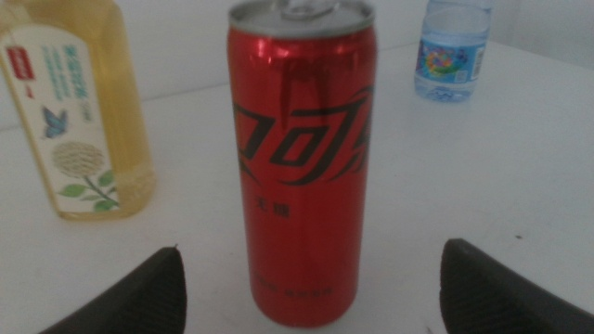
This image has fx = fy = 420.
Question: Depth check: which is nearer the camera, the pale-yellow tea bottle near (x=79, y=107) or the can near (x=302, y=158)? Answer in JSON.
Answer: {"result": "can"}

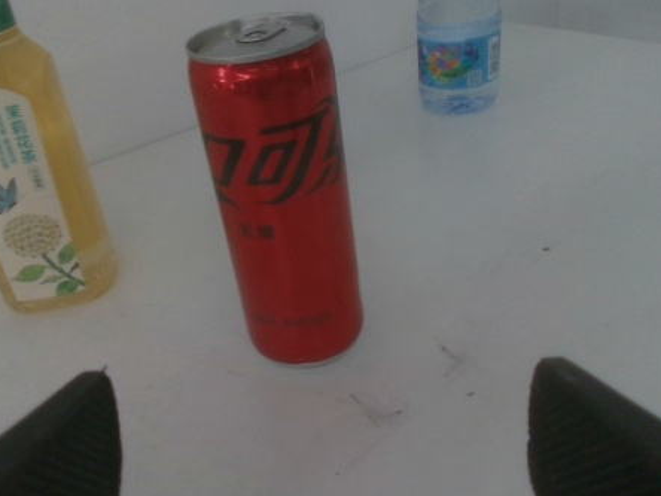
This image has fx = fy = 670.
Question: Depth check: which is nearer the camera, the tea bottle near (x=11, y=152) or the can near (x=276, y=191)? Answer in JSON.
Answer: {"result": "can"}

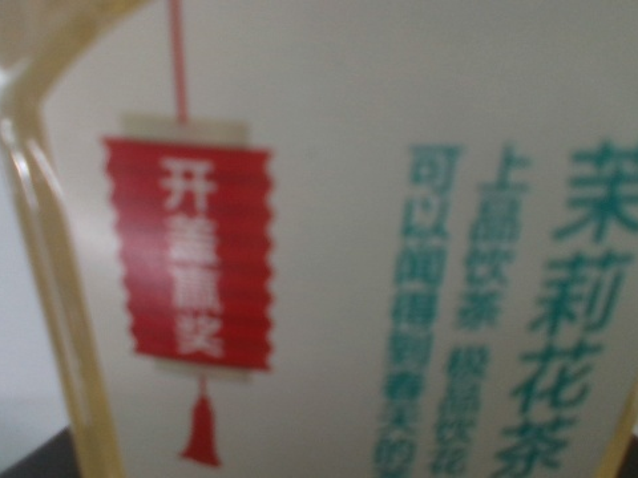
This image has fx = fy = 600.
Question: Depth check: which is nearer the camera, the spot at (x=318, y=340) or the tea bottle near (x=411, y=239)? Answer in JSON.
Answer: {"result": "spot at (x=318, y=340)"}

